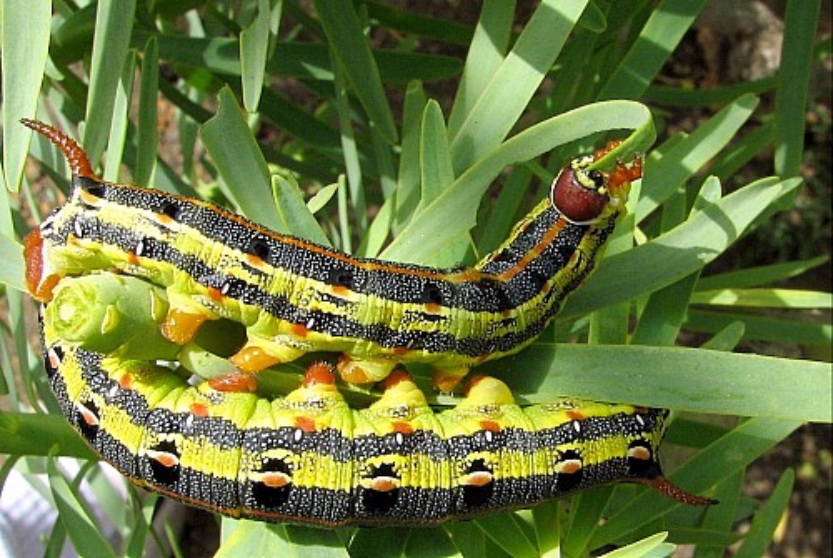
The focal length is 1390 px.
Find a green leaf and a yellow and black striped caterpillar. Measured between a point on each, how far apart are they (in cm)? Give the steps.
Green leaf: at (498, 159), depth ≈ 14.5 cm
Yellow and black striped caterpillar: at (312, 417), depth ≈ 14.9 cm
Gap across the image ≈ 3.4 cm
Depth gap = 14.9 - 14.5 = 0.4 cm
Total distance = √(gap across the image² + depth gap²) = √(3.4² + 0.4²) = 3.4 cm
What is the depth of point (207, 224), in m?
0.149
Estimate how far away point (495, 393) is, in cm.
15.1
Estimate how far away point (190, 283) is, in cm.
14.5
